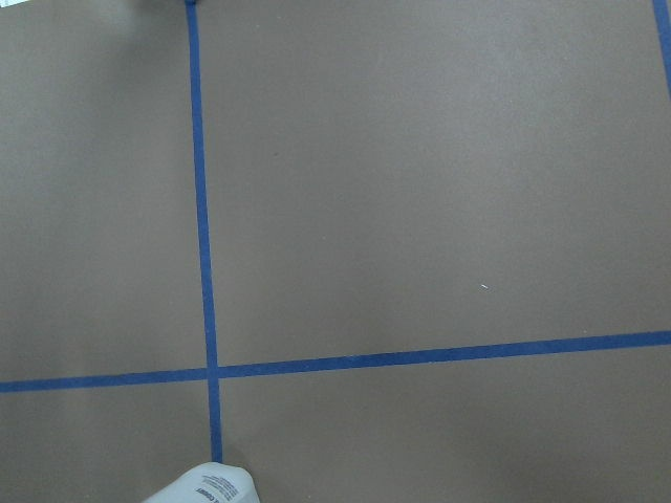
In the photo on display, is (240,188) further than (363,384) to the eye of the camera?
Yes

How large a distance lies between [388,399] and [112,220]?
306 millimetres

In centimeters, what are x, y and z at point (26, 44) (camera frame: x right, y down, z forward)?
(-33.1, -22.0, 51.5)

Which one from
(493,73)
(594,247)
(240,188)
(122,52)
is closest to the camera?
(594,247)

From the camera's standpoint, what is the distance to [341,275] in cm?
41.1

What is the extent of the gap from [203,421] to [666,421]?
0.361 meters

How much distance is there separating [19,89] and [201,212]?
10.18 inches

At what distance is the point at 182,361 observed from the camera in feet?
1.416

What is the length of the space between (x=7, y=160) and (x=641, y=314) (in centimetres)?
60.2

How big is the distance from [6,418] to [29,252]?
0.162 metres

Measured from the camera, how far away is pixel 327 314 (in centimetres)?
40.9

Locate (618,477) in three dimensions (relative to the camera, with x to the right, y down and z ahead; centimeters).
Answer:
(20.5, 16.5, 34.9)

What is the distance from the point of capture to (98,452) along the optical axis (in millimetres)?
438

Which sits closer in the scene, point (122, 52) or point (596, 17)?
point (596, 17)

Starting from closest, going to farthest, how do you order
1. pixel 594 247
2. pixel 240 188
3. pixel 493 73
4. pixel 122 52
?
pixel 594 247 → pixel 493 73 → pixel 240 188 → pixel 122 52

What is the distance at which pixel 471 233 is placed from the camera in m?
0.393

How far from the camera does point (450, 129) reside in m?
0.407

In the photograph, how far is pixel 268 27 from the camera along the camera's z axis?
45.5 cm

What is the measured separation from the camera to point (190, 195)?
0.451 metres

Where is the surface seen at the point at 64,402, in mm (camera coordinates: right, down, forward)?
(-254, 144, 452)

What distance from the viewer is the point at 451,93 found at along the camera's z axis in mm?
411

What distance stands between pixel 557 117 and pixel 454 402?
243 mm

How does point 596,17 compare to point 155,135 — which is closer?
point 596,17
